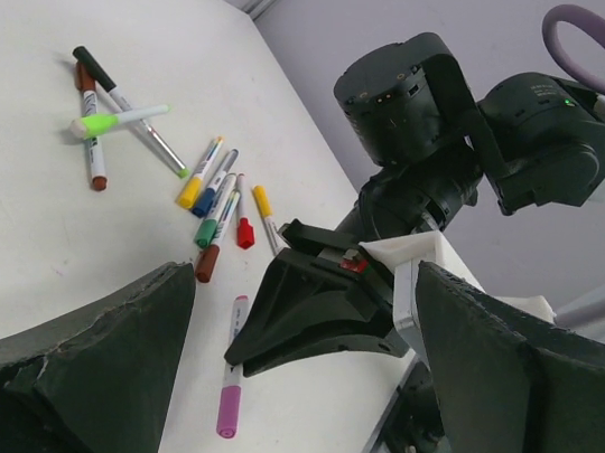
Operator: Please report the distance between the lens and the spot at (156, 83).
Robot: 47.5 cm
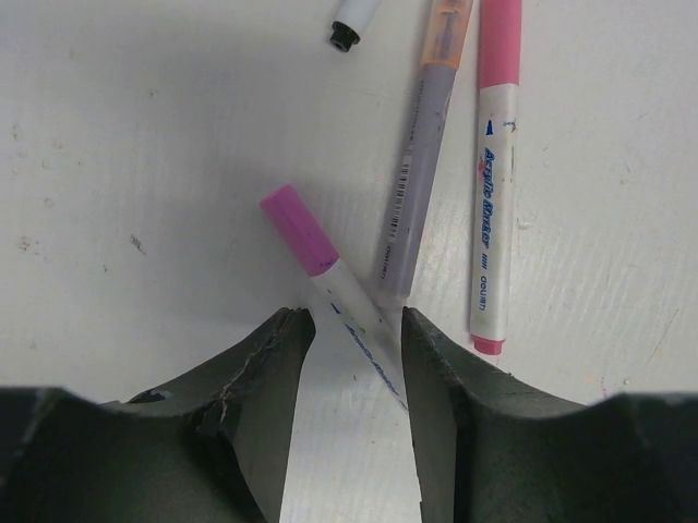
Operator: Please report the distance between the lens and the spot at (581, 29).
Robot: 14.4 cm
